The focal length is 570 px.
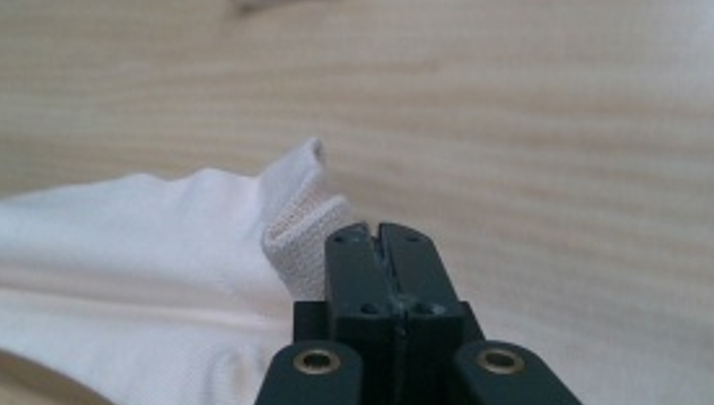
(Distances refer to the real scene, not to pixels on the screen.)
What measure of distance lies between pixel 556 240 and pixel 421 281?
67 mm

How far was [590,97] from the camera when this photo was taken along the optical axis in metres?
0.164

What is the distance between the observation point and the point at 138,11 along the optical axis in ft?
0.940

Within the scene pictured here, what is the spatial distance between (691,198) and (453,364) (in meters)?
0.095

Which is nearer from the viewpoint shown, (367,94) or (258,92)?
(367,94)

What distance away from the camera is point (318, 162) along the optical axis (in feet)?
0.538

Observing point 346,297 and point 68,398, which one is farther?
point 68,398

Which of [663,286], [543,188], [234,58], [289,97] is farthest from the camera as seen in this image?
[234,58]

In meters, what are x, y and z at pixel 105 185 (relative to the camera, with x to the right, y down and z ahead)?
(-0.087, -0.006, 0.191)

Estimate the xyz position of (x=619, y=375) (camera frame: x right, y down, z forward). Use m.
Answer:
(0.055, 0.037, 0.119)

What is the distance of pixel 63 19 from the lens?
311 millimetres

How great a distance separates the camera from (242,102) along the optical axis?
21.5 centimetres

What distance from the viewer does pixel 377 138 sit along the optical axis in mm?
182

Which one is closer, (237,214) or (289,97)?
(237,214)

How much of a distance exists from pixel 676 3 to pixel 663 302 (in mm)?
97

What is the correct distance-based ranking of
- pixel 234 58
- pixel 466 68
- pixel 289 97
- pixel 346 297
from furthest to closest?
pixel 234 58, pixel 289 97, pixel 466 68, pixel 346 297

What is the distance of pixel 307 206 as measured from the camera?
0.490ft

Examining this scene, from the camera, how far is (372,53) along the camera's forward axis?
20.7cm

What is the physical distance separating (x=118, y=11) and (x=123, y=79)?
62mm

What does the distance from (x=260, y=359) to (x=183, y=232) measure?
0.172ft

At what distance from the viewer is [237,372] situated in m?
0.132

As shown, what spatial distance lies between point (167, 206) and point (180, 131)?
2.09 inches

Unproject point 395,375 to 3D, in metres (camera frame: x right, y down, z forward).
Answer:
(0.005, 0.024, 0.078)
